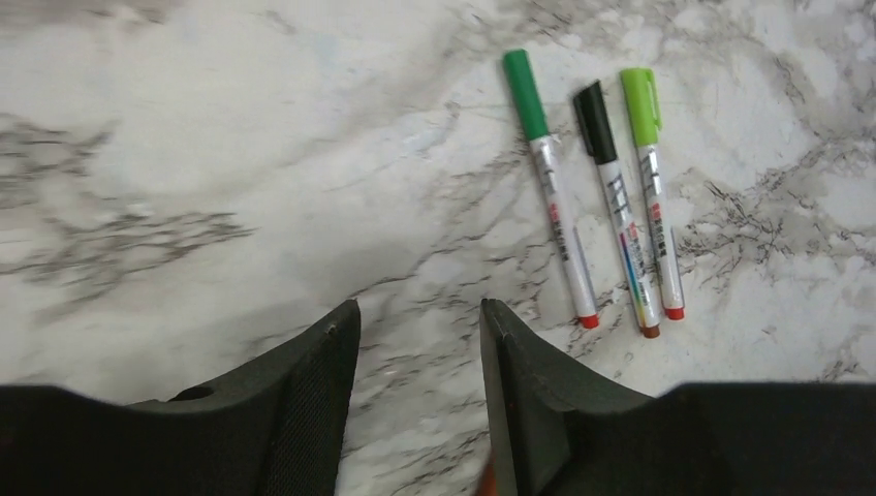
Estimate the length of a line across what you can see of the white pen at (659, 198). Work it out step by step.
True span ≈ 13.9 cm
Opposite edges: (635, 68), (682, 318)
Span in pixels = √((682 - 635)² + (318 - 68)²) = 254 px
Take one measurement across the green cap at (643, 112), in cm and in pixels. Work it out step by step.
True span ≈ 4.0 cm
Opposite edges: (635, 68), (650, 143)
Span in pixels = √((650 - 635)² + (143 - 68)²) = 76 px
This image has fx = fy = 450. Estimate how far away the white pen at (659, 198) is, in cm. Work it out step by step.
Distance = focal length · true span / span in pixels = 450 · 13.9 / 254 = 24.6 cm
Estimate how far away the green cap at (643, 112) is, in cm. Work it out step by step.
Distance = focal length · true span / span in pixels = 450 · 4.0 / 76 = 23.7 cm
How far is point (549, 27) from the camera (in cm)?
22.3
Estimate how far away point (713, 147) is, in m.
0.27
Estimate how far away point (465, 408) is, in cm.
21.3
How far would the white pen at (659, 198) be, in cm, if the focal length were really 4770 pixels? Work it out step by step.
Distance = focal length · true span / span in pixels = 4770 · 13.9 / 254 = 261.0 cm
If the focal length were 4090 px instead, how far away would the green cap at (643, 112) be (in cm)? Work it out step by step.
Distance = focal length · true span / span in pixels = 4090 · 4.0 / 76 = 215.3 cm
